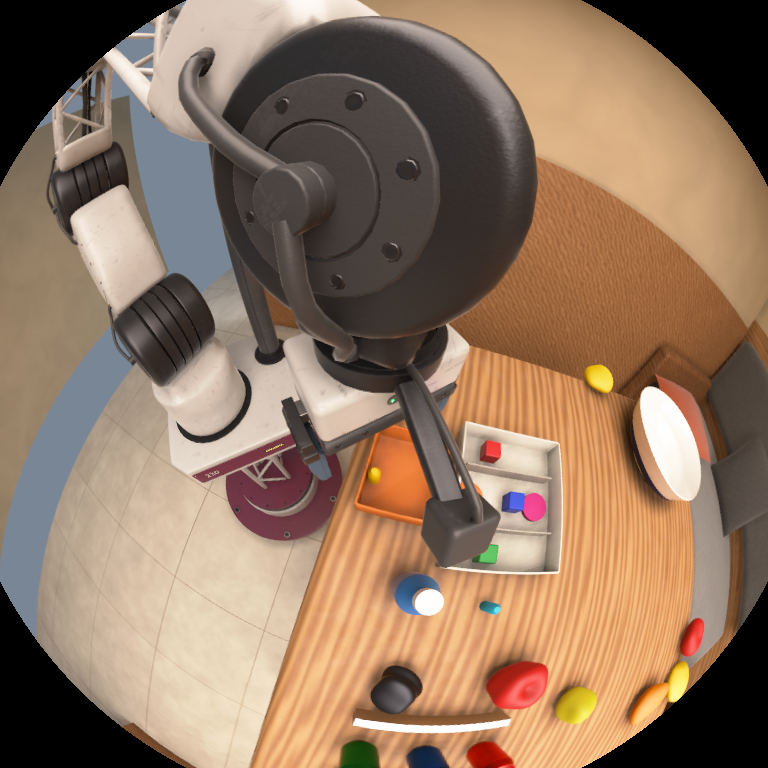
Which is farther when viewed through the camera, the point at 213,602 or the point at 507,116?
the point at 213,602

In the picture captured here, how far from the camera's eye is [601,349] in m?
1.137

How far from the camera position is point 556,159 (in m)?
0.575

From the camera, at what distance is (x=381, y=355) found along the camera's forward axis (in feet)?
0.315

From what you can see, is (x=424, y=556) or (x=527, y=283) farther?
(x=527, y=283)

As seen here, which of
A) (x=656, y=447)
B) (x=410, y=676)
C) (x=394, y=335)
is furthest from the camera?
(x=656, y=447)

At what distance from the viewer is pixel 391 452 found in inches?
16.69

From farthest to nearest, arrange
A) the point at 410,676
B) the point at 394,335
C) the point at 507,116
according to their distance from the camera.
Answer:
the point at 410,676 → the point at 394,335 → the point at 507,116

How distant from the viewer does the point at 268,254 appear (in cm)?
6.1

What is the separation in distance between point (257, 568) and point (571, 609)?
110.6 centimetres

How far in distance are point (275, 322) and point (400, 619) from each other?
1.800 m

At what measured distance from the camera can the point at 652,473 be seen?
33.5 cm

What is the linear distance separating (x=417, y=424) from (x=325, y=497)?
1.055 meters

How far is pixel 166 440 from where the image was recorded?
1.101 meters

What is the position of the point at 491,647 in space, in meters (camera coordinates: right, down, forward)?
(0.164, 0.401, 0.224)

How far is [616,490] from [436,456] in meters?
0.609

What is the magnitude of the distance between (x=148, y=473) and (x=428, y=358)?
5.430 ft

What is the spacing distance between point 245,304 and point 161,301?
0.200m

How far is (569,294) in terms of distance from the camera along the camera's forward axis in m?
0.992

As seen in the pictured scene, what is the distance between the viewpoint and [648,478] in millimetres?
349

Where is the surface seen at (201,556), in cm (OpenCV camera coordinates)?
(-82.8, 78.2, 79.0)

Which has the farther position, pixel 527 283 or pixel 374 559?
pixel 527 283

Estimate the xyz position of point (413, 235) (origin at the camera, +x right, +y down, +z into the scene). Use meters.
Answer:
(0.006, -0.028, 0.043)
